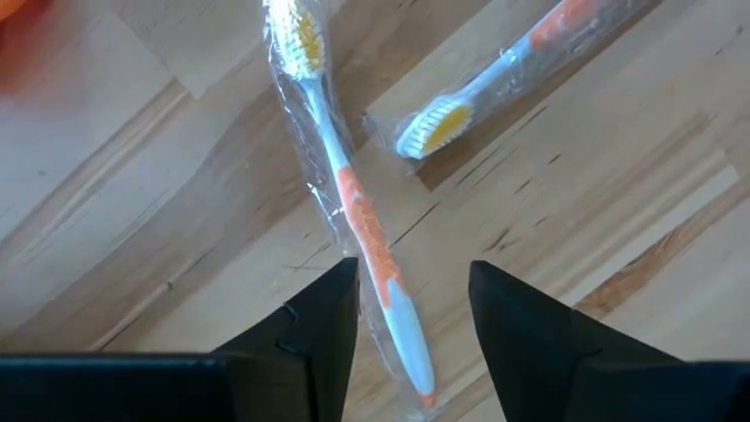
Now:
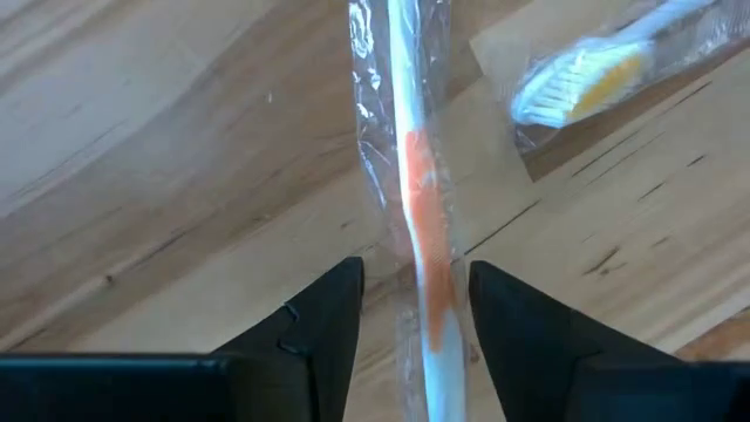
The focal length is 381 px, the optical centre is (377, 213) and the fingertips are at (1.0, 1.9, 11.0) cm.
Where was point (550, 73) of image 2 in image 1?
[414, 125]
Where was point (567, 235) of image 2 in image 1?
[464, 223]
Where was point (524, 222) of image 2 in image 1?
[431, 218]
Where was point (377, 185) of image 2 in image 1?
[323, 207]
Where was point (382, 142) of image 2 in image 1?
[319, 181]
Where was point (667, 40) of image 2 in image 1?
[481, 96]
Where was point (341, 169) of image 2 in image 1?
[297, 201]
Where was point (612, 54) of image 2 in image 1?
[450, 108]
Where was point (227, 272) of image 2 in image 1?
[237, 275]
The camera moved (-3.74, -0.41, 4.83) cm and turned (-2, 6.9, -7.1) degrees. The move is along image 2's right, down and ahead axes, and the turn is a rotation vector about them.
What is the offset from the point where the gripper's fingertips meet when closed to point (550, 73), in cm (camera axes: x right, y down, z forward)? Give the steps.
In image 1: (414, 125)
Lens distortion: small
Without the rotation = (414, 125) rotated by (2, -6.9, 7.1) degrees = (380, 114)
Disparity in x = 380 − 550 = -170 px
Pixels from centre = 380 − 377 = 3 px
Depth = (focal length × move right − pixels from centre × move ahead) / disparity = (381 × (-3.74) − 3 × 4.83) / (-170) = (-1424.94 − 14.49) / (-170) = -1439.43 / (-170) = 8.5 cm
Right of the camera = (x − centre x) × depth / focal length = (550 − 377) × 8.5 / 381 = 3.9 cm
Down from the camera = (y − centre y) × depth / focal length = (73 − 213) × 8.5 / 381 = -3.1 cm
Offset = (right, down, depth) − fingertips = (3.9, -3.1, 8.5) − (1.0, 1.9, 11.0) = (2.9, -5.0, -2.5) cm
Would the fingertips close on that exact spot? no
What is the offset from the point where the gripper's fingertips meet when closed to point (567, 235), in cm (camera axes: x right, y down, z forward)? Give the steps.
In image 1: (464, 223)
Lens distortion: small
Without the rotation = (464, 223) rotated by (2, -6.9, 7.1) degrees = (416, 217)
Disparity in x = 416 − 567 = -151 px
Pixels from centre = 416 − 377 = 39 px
Depth = (focal length × move right − pixels from centre × move ahead) / disparity = (381 × (-3.74) − 39 × 4.83) / (-151) = (-1424.94 − 188.37) / (-151) = -1613.31 / (-151) = 10.7 cm
Right of the camera = (x − centre x) × depth / focal length = (567 − 377) × 10.7 / 381 = 5.3 cm
Down from the camera = (y − centre y) × depth / focal length = (235 − 213) × 10.7 / 381 = 0.6 cm
Offset = (right, down, depth) − fingertips = (5.3, 0.6, 10.7) − (1.0, 1.9, 11.0) = (4.3, -1.3, -0.3) cm
Would the fingertips close on that exact spot? maybe
